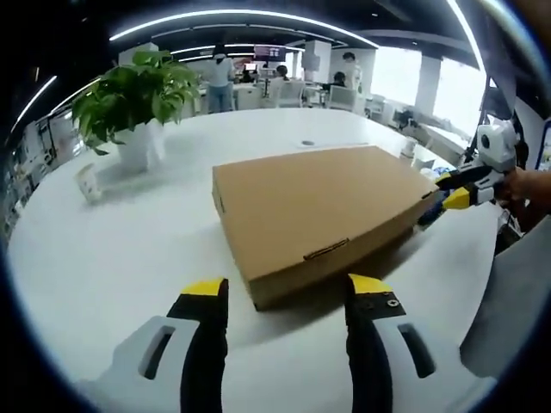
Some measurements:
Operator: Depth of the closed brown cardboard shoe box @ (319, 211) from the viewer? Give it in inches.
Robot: 6.3
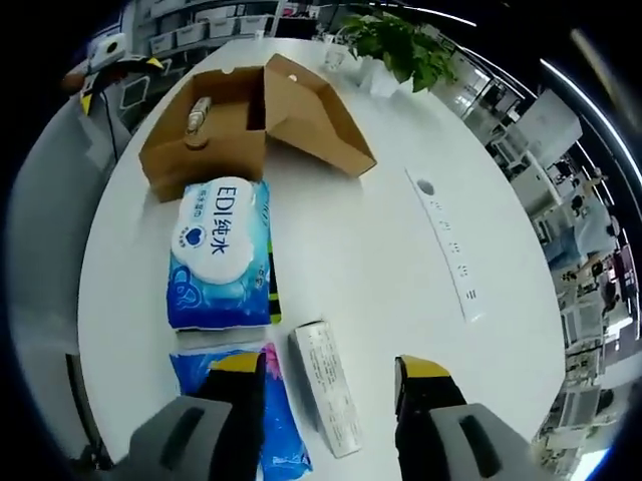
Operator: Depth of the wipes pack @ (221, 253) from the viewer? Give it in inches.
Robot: 5.8
